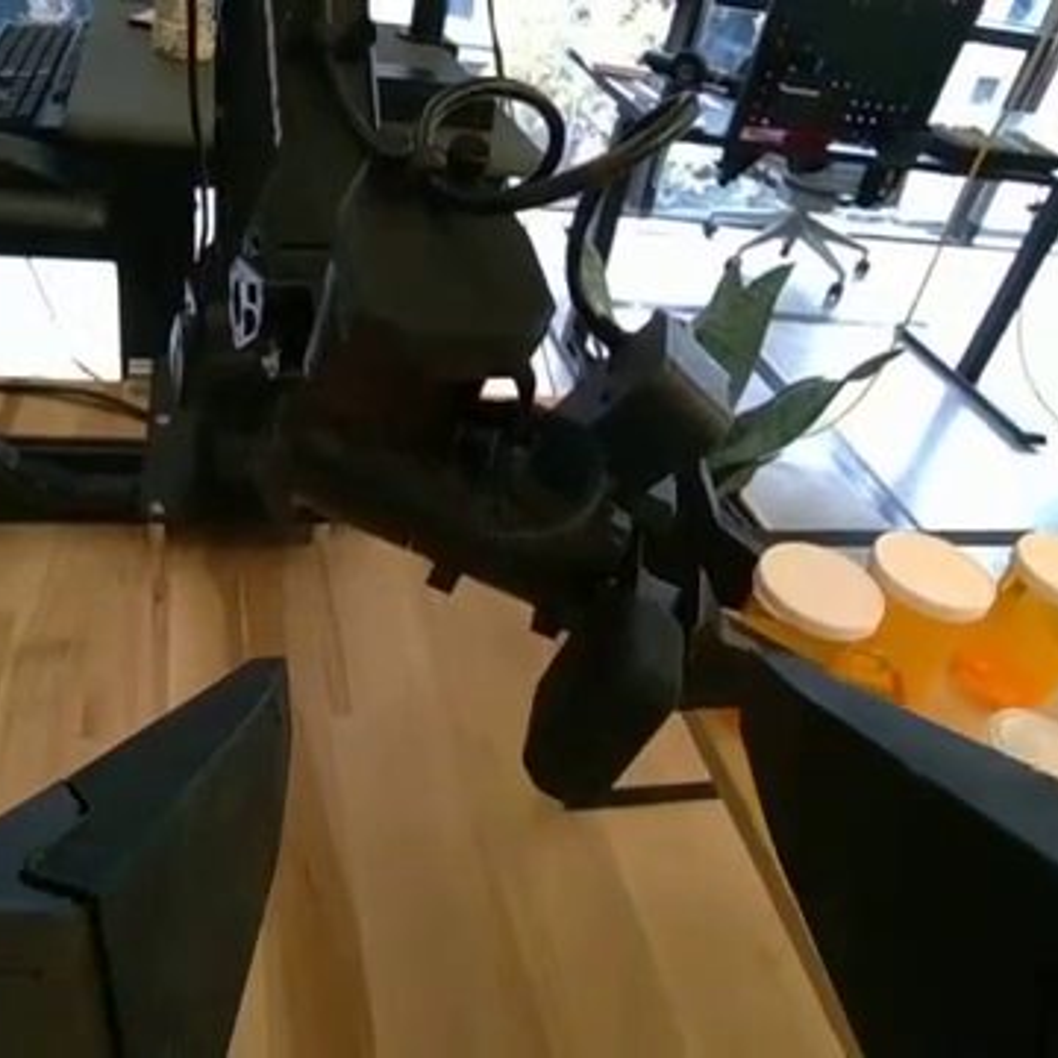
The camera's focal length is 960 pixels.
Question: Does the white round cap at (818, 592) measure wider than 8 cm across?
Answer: Nope

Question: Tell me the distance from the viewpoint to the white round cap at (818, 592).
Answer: Somewhere near 33.8 cm.

